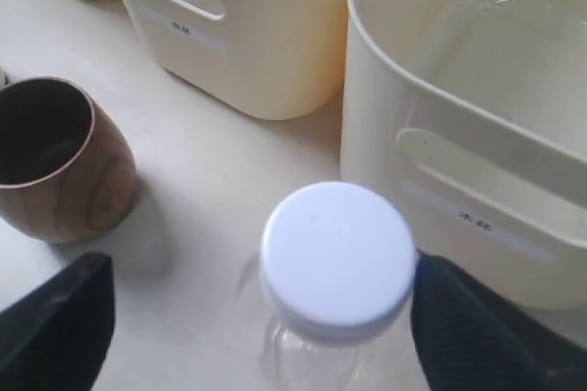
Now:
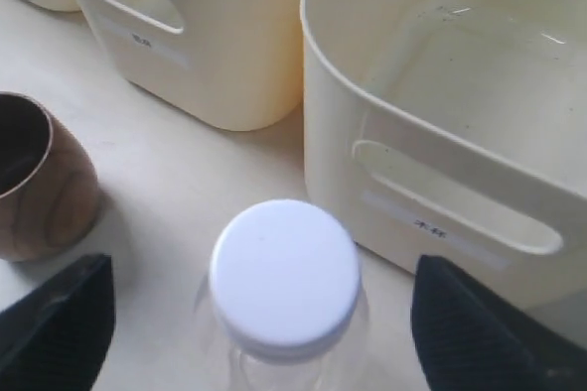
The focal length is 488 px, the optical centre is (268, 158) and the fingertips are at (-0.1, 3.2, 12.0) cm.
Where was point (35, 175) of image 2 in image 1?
[77, 158]
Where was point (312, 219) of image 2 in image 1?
[363, 203]
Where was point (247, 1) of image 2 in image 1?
out of view
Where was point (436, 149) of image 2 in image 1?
[489, 136]
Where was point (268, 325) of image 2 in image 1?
[321, 306]
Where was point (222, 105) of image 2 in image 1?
[259, 94]
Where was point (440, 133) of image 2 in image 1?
[493, 119]
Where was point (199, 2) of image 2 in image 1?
out of view
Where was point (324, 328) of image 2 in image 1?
[378, 311]
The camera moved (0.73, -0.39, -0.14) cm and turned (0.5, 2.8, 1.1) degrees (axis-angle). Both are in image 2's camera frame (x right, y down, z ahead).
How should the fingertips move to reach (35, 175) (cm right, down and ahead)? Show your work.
Match in image 1: (77, 158)
Lens distortion: small
Without the rotation = (77, 158) rotated by (-0.5, -2.8, -1.1) degrees = (49, 166)
Parallax in x = 49 − 35 = 14 px
Pixels from centre = 49 − 268 = -219 px
Depth = (focal length × move right − pixels from centre × move ahead) / parallax = (488 × 0.73 − (-219) × (-0.14)) / 14 = (356.24 − 30.66) / 14 = 325.58 / 14 = 23.3 cm
Right of the camera = (x − centre x) × depth / focal length = (35 − 268) × 23.3 / 488 = -11.1 cm
Down from the camera = (y − centre y) × depth / focal length = (175 − 158) × 23.3 / 488 = 0.8 cm
From the fingertips = (right, down, depth) − fingertips = (-11.1, 0.8, 23.3) − (-0.1, 3.2, 12.0) = (-11.0, -2.4, 11.3) cm
If I closed now, would that point be between the fingertips? no
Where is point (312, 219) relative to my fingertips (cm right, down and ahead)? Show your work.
Match in image 1: (363, 203)
Lens distortion: small
Without the rotation = (363, 203) rotated by (-0.5, -2.8, -1.1) degrees = (339, 205)
Parallax in x = 339 − 312 = 27 px
Pixels from centre = 339 − 268 = 71 px
Depth = (focal length × move right − pixels from centre × move ahead) / parallax = (488 × 0.73 − 71 × (-0.14)) / 27 = (356.24 − (-9.94)) / 27 = 366.18 / 27 = 13.6 cm
Right of the camera = (x − centre x) × depth / focal length = (312 − 268) × 13.6 / 488 = 1.2 cm
Down from the camera = (y − centre y) × depth / focal length = (219 − 158) × 13.6 / 488 = 1.7 cm
From the fingertips = (right, down, depth) − fingertips = (1.2, 1.7, 13.6) − (-0.1, 3.2, 12.0) = (1.3, -1.5, 1.6) cm
If I closed now, would that point be between the fingertips? no
